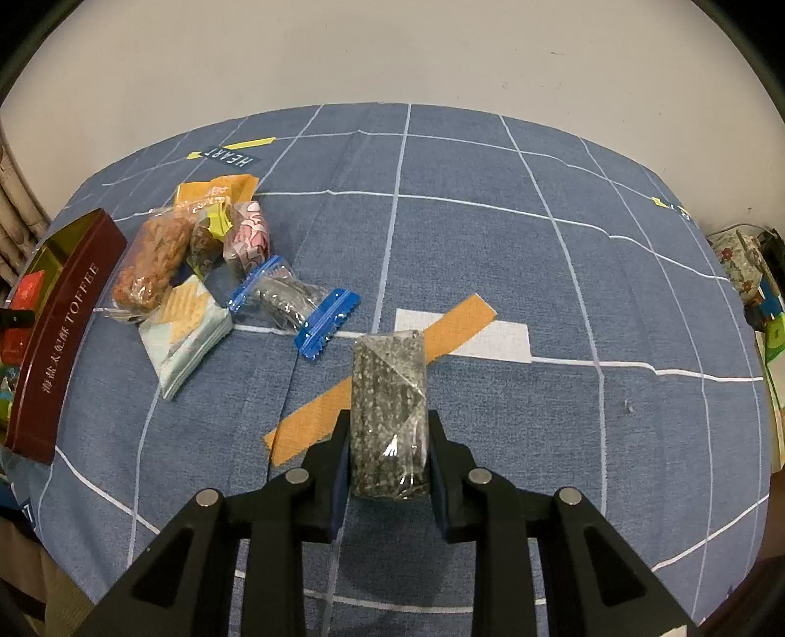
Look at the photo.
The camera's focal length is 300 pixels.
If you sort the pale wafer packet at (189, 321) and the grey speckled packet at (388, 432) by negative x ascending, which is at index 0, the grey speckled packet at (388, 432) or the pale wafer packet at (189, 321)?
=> the grey speckled packet
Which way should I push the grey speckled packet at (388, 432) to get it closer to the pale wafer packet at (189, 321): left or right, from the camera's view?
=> left
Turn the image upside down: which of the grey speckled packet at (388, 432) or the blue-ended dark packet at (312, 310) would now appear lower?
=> the blue-ended dark packet
